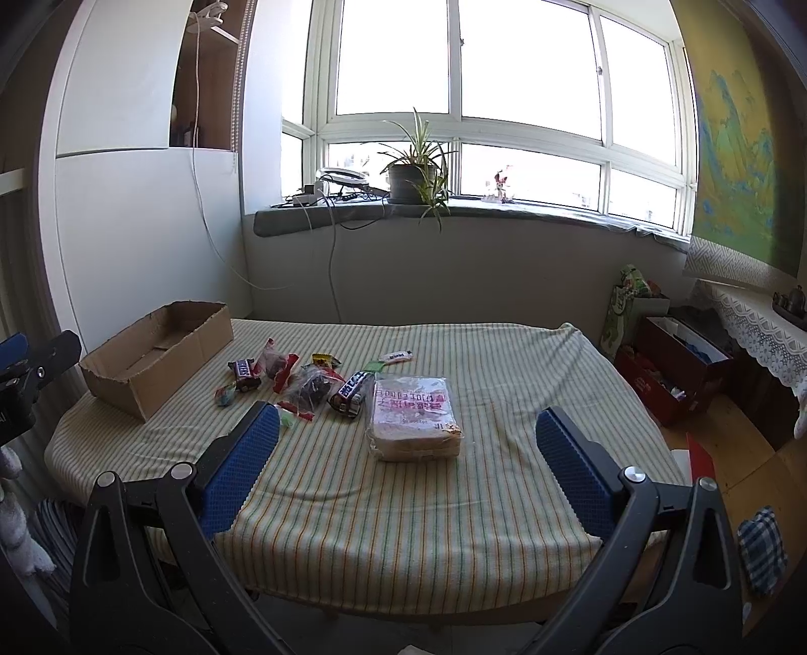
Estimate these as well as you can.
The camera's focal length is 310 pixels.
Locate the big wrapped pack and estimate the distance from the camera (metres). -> <415, 421>, 0.262 meters
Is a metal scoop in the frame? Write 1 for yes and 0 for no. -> 0
